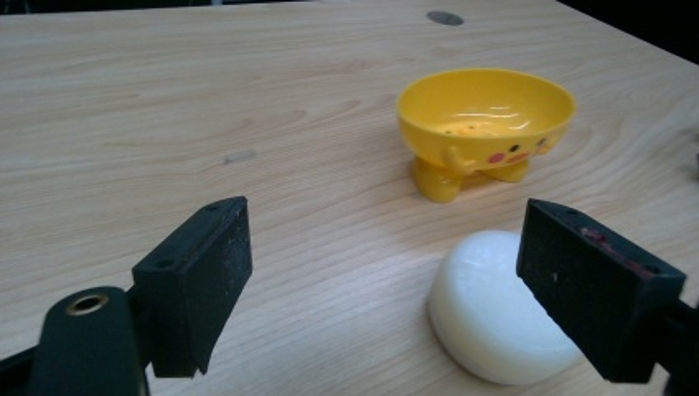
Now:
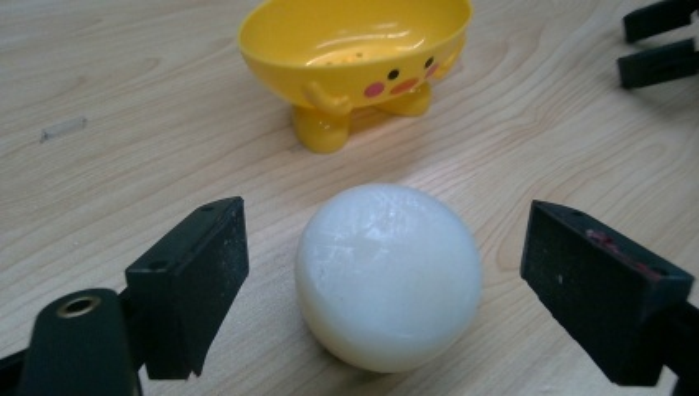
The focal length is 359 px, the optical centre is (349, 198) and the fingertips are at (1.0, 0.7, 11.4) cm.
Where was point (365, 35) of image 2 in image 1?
[482, 113]
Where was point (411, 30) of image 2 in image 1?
[519, 114]
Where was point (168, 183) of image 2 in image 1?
[318, 209]
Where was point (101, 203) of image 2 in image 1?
[269, 217]
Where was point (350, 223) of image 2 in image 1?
[486, 257]
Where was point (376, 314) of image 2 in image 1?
[513, 328]
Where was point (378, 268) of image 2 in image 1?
[511, 293]
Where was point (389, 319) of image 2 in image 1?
[525, 332]
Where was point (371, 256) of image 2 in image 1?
[504, 283]
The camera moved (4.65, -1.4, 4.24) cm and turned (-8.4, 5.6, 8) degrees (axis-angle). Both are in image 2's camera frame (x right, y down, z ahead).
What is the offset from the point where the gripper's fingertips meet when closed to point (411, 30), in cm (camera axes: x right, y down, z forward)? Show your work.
In image 1: (519, 114)
Lens distortion: small
With the camera's turn undone = (519, 114) rotated by (8.4, -5.6, -8) degrees = (468, 40)
Parallax in x = 468 - 411 = 57 px
Pixels from centre = 468 - 349 = 119 px
Depth = (focal length * move right - pixels from centre * move ahead) / parallax = (359 * 4.65 - 119 * 4.24) / 57 = (1669.35 - 504.56) / 57 = 1164.79 / 57 = 20.4 cm
Right of the camera = (x - centre x) * depth / focal length = (411 - 349) * 20.4 / 359 = 3.5 cm
Down from the camera = (y - centre y) * depth / focal length = (30 - 198) * 20.4 / 359 = -9.5 cm
From the fingertips = (right, down, depth) - fingertips = (3.5, -9.5, 20.4) - (1.0, 0.7, 11.4) = (2.5, -10.2, 9.0) cm
Is that point where the fingertips would close? no
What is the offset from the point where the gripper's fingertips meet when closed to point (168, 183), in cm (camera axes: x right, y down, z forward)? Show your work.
In image 1: (318, 209)
Lens distortion: small
With the camera's turn undone = (318, 209) rotated by (8.4, -5.6, -8) degrees = (280, 163)
Parallax in x = 280 - 168 = 112 px
Pixels from centre = 280 - 349 = -69 px
Depth = (focal length * move right - pixels from centre * move ahead) / parallax = (359 * 4.65 - (-69) * 4.24) / 112 = (1669.35 - (-292.56)) / 112 = 1961.91 / 112 = 17.5 cm
Right of the camera = (x - centre x) * depth / focal length = (168 - 349) * 17.5 / 359 = -8.8 cm
Down from the camera = (y - centre y) * depth / focal length = (183 - 198) * 17.5 / 359 = -0.7 cm
From the fingertips = (right, down, depth) - fingertips = (-8.8, -0.7, 17.5) - (1.0, 0.7, 11.4) = (-9.8, -1.4, 6.1) cm
Is that point where the fingertips would close? no
